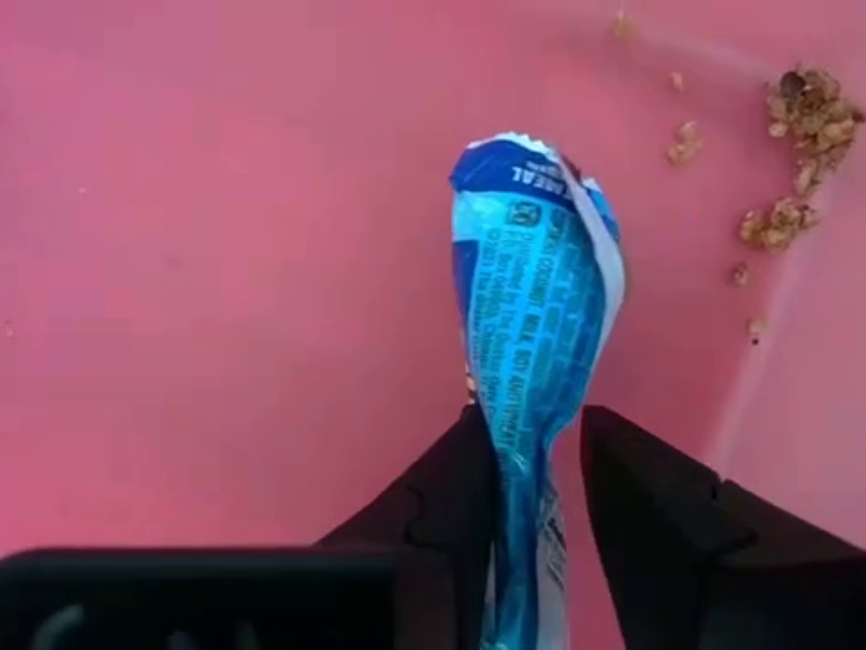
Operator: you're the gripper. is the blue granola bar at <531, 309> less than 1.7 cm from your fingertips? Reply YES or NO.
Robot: NO.
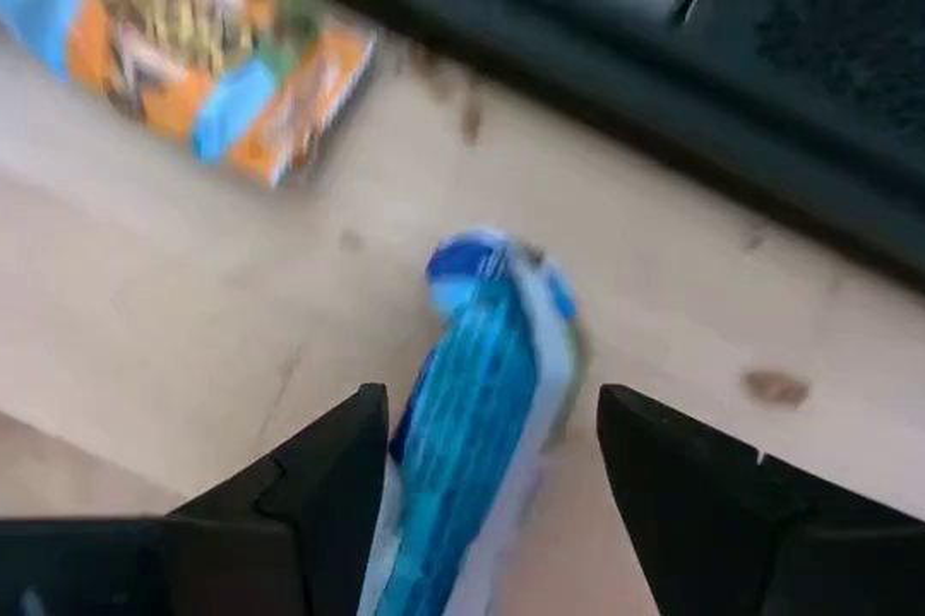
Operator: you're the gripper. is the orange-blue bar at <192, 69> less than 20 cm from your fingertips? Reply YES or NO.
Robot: YES.
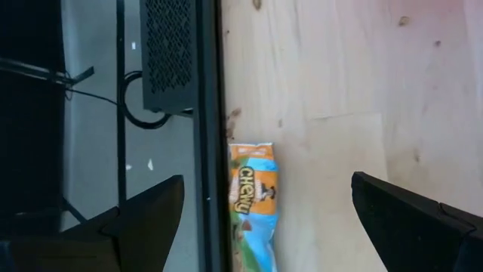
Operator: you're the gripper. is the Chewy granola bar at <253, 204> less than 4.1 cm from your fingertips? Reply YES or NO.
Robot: NO.
